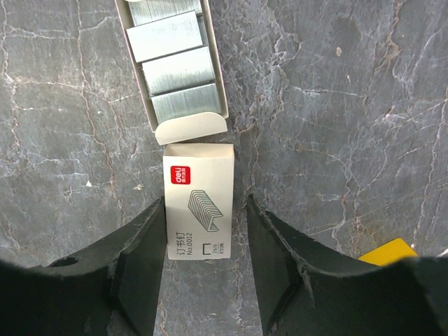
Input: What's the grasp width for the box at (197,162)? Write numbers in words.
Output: Three centimetres
